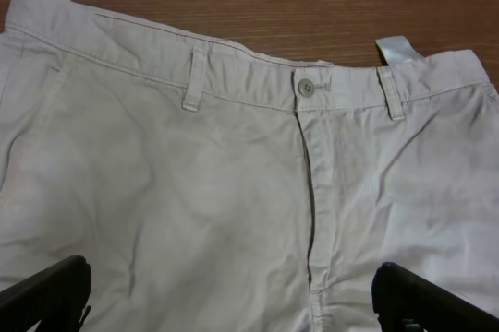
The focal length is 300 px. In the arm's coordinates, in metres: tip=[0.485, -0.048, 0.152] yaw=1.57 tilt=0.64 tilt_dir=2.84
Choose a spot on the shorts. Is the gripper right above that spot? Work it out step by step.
Shorts: pixel (239, 173)
Going straight down, the gripper lands at: (192, 236)
Error right in the image ≈ 0.039 m
Error up in the image ≈ 0.052 m
Image right, in the arm's axes = (cos(yaw), sin(yaw)) = (cos(1.57), sin(1.57)) = (0.001, 1.000)
Image up, in the arm's axes = (-sin(yaw), cos(yaw)) = (-1.000, 0.001)
Move = error right · image right + error up · image up = 0.039 · (0.001, 1.000) + 0.052 · (-1.000, 0.001) = (-0.052, 0.039) m
New position = tip + move = (0.485, -0.048) + (-0.052, 0.039) = (0.433, -0.009) m
Length of the move = √((-0.052)² + 0.039²) = 0.065 m
Lined up (within 0.02 m)? 0.065 ≥ 0.02, so no
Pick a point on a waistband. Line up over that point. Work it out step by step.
Waistband: pixel (143, 47)
Going straight down, the gripper lands at: (192, 236)
Error right in the image ≈ -0.046 m
Error up in the image ≈ 0.159 m
Image right, in the arm's axes = (cos(yaw), sin(yaw)) = (cos(1.57), sin(1.57)) = (0.001, 1.000)
Image up, in the arm's axes = (-sin(yaw), cos(yaw)) = (-1.000, 0.001)
Move = error right · image right + error up · image up = -0.046 · (0.001, 1.000) + 0.159 · (-1.000, 0.001) = (-0.159, -0.046) m
New position = tip + move = (0.485, -0.048) + (-0.159, -0.046) = (0.326, -0.094) m
Length of the move = √((-0.159)² + (-0.046)²) = 0.166 m
Lined up already (within 0.02 m)? 0.166 ≥ 0.02, so no
